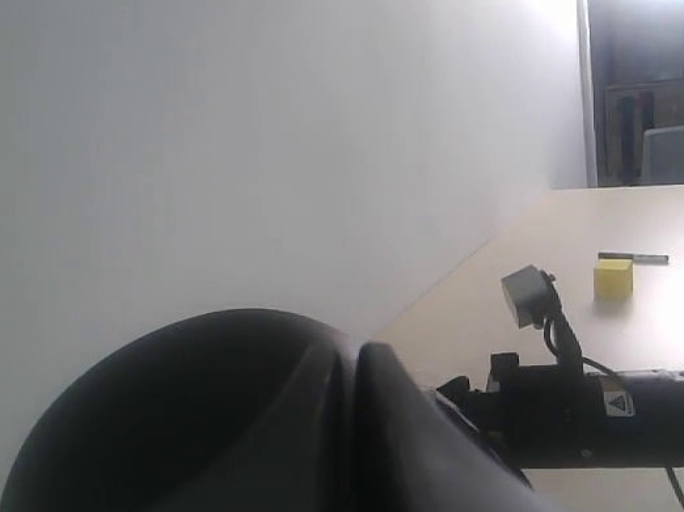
Query: Determine whether point (x=30, y=343) is positioned at a distance of less than 12 inches from the camera. Yes or no?
Result: no
Query: If you stretched a string from the small yellow block located at (x=613, y=278) straight to point (x=30, y=343), how long would it be (inches)?
Result: approximately 37.6 inches
Query: Estimate the true distance between point (x=606, y=307) and point (x=72, y=288). [inches]
Result: approximately 34.9 inches
Query: What is the depth value of point (x=530, y=140) (inches)?
Result: approximately 69.2 inches
